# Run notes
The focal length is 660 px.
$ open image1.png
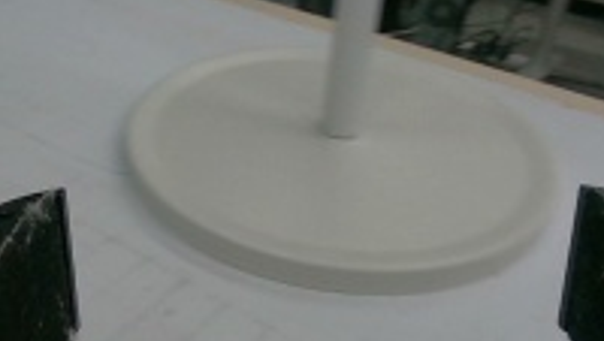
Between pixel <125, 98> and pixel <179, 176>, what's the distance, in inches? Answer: 4.0 inches
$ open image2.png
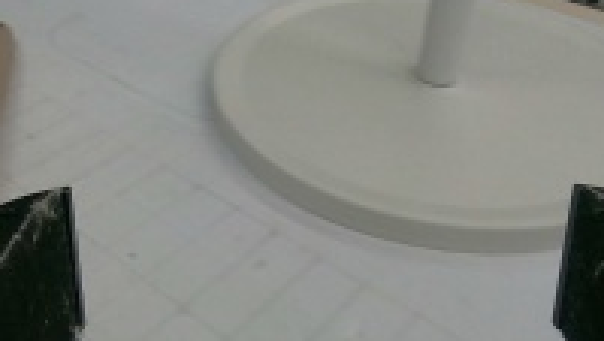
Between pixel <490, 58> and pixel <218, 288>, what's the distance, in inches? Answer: 7.5 inches
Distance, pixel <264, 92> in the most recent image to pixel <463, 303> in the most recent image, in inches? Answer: 5.1 inches
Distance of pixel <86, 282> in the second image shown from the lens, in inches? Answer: 8.4 inches
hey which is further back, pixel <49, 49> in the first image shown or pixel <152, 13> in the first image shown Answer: pixel <152, 13> in the first image shown
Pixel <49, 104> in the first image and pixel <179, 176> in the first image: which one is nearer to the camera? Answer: pixel <179, 176> in the first image
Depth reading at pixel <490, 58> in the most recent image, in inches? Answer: 13.0 inches
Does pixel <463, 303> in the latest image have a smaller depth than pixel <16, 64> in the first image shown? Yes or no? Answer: yes
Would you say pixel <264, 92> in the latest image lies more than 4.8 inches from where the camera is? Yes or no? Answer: yes
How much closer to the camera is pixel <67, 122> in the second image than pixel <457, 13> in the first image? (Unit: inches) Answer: 56.5 inches
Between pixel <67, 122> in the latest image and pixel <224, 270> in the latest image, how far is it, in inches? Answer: 4.5 inches
